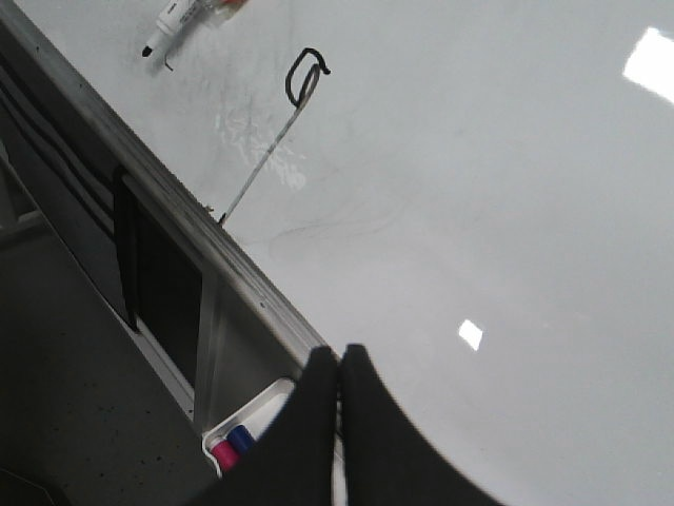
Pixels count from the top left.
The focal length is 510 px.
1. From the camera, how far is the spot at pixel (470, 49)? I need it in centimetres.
28.4 centimetres
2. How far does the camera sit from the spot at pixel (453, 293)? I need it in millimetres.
266 millimetres
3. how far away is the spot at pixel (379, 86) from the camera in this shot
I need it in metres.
0.301 metres
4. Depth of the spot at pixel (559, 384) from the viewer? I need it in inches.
9.5 inches
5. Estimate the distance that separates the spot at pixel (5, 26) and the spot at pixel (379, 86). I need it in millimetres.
337 millimetres
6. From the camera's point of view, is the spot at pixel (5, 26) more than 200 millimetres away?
yes
